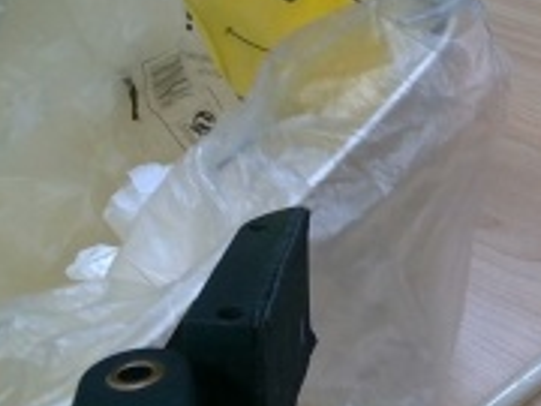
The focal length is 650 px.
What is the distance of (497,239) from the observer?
28.4 centimetres

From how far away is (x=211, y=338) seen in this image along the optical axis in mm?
66

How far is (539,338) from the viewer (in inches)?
9.82

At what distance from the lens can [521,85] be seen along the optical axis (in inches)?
13.47

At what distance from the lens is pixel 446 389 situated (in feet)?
0.802

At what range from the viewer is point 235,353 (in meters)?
0.065

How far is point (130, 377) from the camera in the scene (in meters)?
0.064

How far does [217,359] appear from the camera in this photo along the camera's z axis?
6.6cm

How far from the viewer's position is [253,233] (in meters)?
0.084
